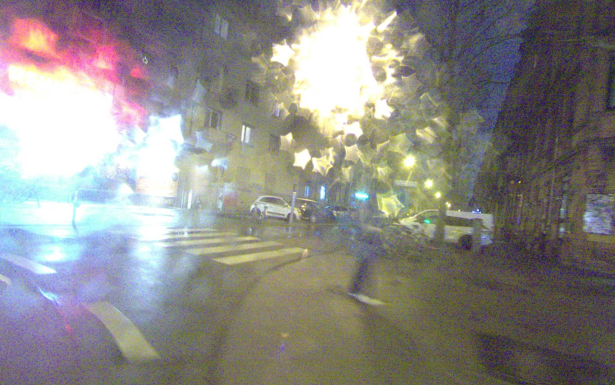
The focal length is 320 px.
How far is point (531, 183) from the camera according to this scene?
69.0 ft

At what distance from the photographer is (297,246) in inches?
412

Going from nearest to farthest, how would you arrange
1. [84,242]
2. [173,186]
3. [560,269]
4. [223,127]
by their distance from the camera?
1. [560,269]
2. [84,242]
3. [173,186]
4. [223,127]

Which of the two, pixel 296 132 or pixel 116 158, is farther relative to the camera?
pixel 296 132

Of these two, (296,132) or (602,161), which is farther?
(296,132)

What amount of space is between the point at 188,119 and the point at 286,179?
13212 mm

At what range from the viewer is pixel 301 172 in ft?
107

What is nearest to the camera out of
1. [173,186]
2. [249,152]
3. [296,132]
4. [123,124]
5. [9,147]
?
[9,147]

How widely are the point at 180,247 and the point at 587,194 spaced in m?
20.7

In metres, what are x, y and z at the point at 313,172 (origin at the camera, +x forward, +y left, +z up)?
(37.10, -0.58, 3.27)

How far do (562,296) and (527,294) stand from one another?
0.81 metres

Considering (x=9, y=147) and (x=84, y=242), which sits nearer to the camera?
(x=9, y=147)

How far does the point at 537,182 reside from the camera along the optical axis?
19.1 metres

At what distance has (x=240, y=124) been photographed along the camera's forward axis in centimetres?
2450

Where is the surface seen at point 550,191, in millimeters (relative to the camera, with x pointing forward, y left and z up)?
(15993, -12234, 488)

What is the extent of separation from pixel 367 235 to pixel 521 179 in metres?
25.0

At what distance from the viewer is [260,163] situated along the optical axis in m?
27.5

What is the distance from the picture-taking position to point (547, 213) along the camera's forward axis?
17.0 m

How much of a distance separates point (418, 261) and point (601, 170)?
7.38 m

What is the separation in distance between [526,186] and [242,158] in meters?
21.1

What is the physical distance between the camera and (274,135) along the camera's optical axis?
95.0 ft

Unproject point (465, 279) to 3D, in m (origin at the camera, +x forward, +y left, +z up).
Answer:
(7.63, -3.79, -1.82)

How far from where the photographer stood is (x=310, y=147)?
35.2 metres
